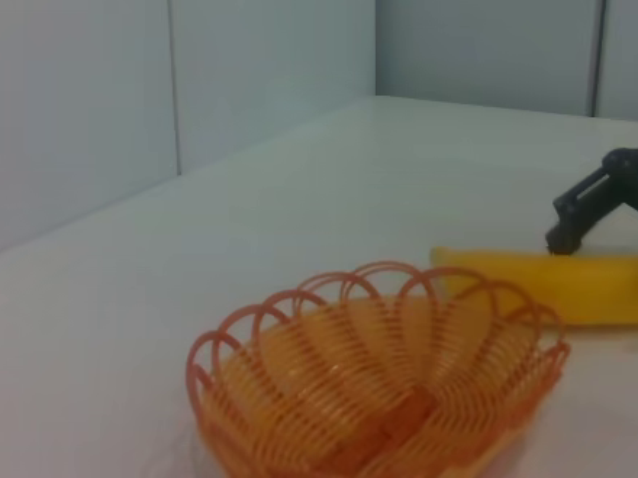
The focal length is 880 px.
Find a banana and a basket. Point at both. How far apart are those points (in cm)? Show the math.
Banana: at (590, 290), depth ~ 47.2 cm
Basket: at (337, 377), depth ~ 39.4 cm
Difference in the image plane ~ 14.3 cm
Depth difference = 47.2 - 39.4 = 7.8 cm
Distance = sqrt(difference in the image plane**2 + depth difference**2) = sqrt(14.3**2 + 7.8**2) = 16.3 cm
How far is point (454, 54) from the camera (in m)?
1.01
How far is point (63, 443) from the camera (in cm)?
39.0
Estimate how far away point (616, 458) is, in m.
0.37
